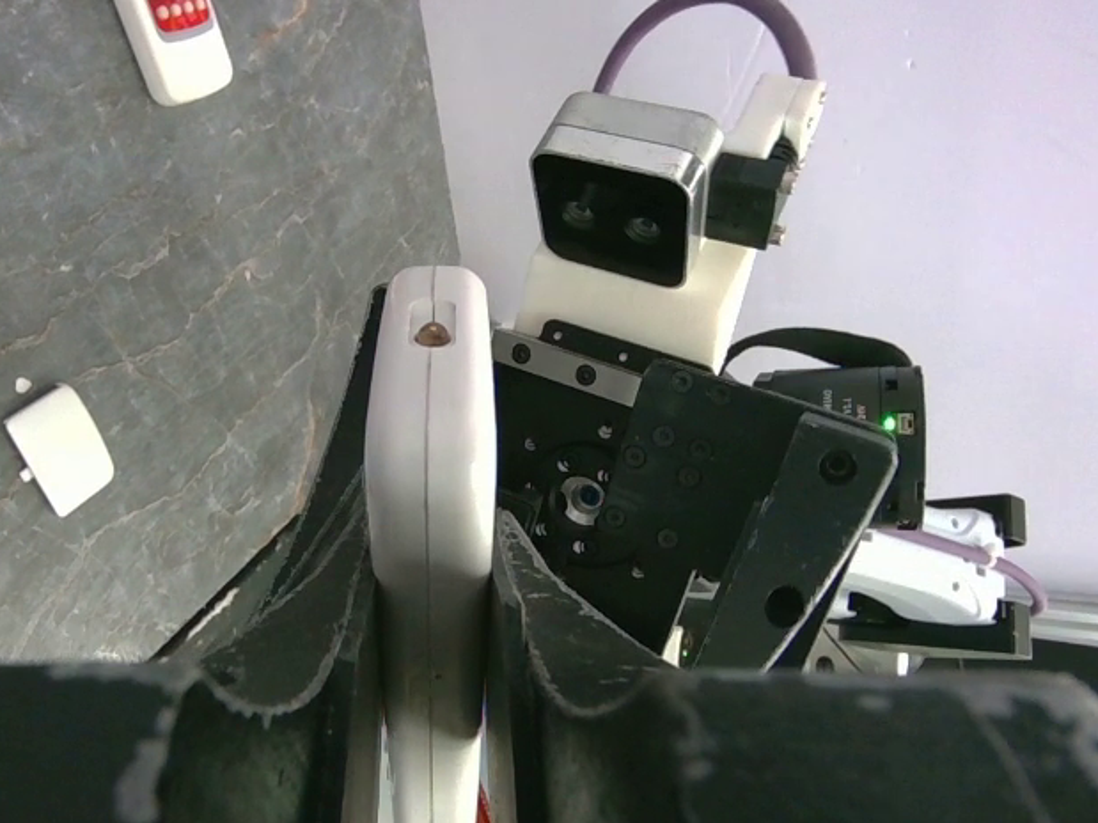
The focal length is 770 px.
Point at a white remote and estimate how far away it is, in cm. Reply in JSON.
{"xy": [433, 515], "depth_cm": 10.1}
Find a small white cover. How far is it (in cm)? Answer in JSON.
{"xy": [59, 449], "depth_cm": 32.3}
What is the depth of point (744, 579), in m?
0.17
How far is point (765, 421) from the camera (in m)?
0.19
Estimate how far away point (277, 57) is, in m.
0.46
